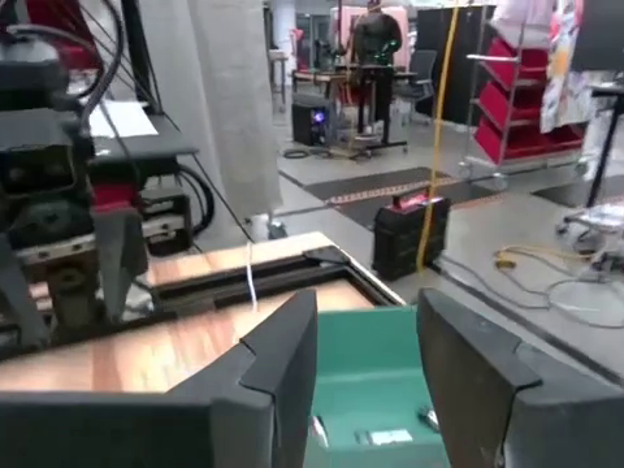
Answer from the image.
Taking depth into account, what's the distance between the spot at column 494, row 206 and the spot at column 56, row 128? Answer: 11.9 feet
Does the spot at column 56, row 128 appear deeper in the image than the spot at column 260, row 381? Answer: yes
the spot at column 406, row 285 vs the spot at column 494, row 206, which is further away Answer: the spot at column 494, row 206
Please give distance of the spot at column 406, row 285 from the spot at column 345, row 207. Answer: 4.0 feet
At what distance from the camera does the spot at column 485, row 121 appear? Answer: 12.7 feet
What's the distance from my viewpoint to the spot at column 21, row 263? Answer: 0.9 feet
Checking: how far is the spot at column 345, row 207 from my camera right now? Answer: 11.1 feet
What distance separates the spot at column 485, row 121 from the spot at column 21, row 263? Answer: 13.6 feet
